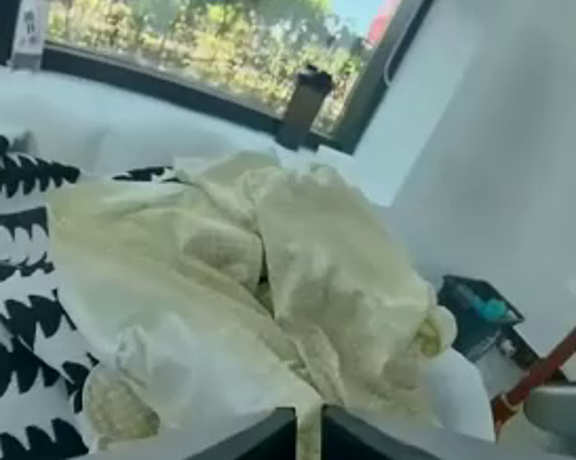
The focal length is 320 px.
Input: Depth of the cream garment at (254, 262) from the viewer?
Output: 23.2 cm
